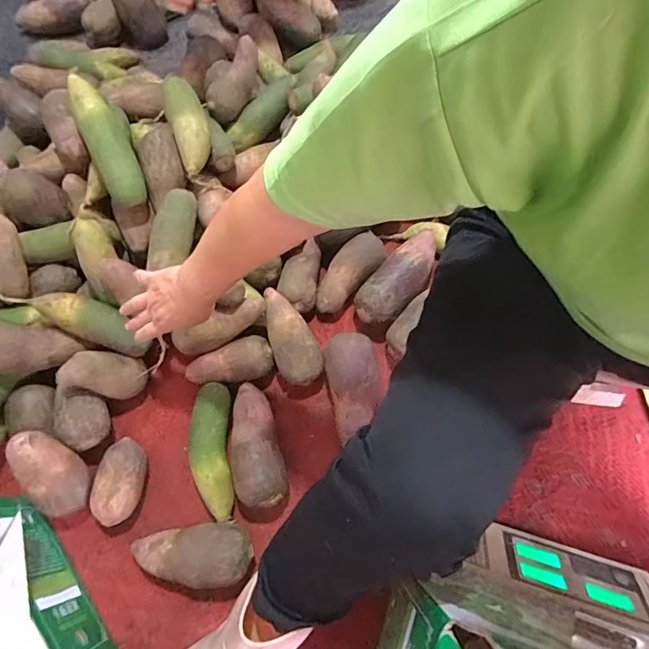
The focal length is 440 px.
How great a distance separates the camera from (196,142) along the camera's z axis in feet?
2.14

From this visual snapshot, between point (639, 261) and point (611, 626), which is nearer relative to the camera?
point (639, 261)

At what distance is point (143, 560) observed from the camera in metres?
0.60

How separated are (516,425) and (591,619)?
382 millimetres

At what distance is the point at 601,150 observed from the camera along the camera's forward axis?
212 mm

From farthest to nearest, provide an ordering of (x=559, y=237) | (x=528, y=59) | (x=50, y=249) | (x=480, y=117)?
(x=50, y=249) → (x=559, y=237) → (x=480, y=117) → (x=528, y=59)

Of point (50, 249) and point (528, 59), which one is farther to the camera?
point (50, 249)

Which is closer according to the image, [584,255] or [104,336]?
[584,255]

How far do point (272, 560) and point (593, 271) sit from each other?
0.38m

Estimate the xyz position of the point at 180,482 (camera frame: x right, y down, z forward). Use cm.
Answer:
(-22.4, 24.6, 68.2)

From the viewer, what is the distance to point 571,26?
171mm

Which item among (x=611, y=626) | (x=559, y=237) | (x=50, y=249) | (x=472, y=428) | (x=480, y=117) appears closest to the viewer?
(x=480, y=117)

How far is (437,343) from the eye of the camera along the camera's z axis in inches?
17.90

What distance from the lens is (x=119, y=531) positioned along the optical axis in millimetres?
653

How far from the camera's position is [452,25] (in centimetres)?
19.7

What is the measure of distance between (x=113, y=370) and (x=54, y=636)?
0.33m

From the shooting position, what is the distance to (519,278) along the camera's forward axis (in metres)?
0.44

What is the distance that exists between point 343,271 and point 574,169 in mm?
504

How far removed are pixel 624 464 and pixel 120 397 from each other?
2.603 ft

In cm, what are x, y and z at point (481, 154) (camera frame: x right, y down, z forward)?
(7.9, -8.6, 22.1)

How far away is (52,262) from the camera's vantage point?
29.10 inches

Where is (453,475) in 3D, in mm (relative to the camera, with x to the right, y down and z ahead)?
(94, 110, 320)

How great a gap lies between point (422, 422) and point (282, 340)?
369 millimetres
